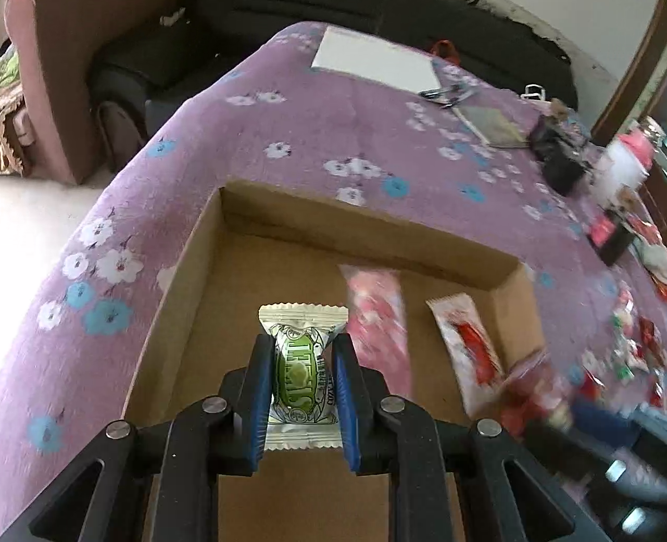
which one closer to camera, the pink packet seen at (378, 330) or the purple floral cloth seen at (318, 127)? Answer in JSON.
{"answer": "pink packet"}
ok so the open cardboard box seen at (360, 224) and the white sheet seen at (375, 60), which one is further away from the camera in this shot
Answer in JSON.
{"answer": "white sheet"}
is the black sofa seen at (318, 2) closer than 170 cm to the camera
Answer in JSON.
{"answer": true}
Find the distance between the point at (91, 230) and the camera. I need it in cm. Answer in JSON.
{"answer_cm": 15.2}
Report the depth value at the point at (426, 292). I need it in cm. Answer in JSON.
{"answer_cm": 19.2}
The point at (141, 173) is how far from the camera (cm)? Answer in JSON.
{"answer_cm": 18.4}
